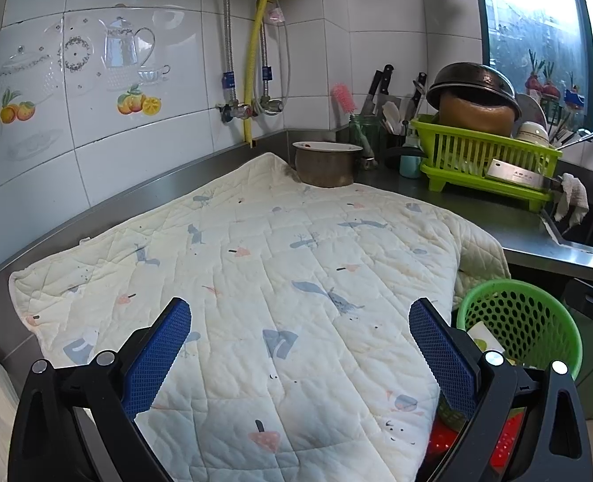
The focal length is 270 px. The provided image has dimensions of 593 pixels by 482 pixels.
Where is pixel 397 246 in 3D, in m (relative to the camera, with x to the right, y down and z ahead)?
(0.165, 0.011, 0.425)

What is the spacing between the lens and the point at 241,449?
0.179 m

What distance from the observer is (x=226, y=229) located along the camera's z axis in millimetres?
507

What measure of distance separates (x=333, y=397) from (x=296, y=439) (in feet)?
0.178

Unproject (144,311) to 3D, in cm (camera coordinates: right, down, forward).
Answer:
(-20.7, 9.9, 32.2)

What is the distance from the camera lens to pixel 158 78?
41.2 cm

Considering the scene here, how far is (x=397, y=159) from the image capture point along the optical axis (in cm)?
77.2

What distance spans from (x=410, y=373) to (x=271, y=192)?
1.729 feet

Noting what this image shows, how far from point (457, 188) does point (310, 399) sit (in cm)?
67.1

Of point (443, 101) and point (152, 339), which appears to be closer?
point (152, 339)

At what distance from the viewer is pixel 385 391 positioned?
221mm

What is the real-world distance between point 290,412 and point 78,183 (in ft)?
1.478

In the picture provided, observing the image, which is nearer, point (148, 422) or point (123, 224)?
point (148, 422)

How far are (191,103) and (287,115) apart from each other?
0.384 meters

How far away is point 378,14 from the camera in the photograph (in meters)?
0.670

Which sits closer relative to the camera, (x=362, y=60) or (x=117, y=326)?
(x=117, y=326)

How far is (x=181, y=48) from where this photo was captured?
42.6cm

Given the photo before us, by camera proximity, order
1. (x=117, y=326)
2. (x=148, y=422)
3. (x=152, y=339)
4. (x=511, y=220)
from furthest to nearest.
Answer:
(x=511, y=220) > (x=117, y=326) > (x=148, y=422) > (x=152, y=339)

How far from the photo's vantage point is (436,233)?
1.448ft

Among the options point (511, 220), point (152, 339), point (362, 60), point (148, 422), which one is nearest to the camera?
point (152, 339)

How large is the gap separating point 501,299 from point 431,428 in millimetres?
372

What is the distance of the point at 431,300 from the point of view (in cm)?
31.6

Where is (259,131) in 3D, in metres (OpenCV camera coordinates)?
(-0.109, -0.313, 0.737)
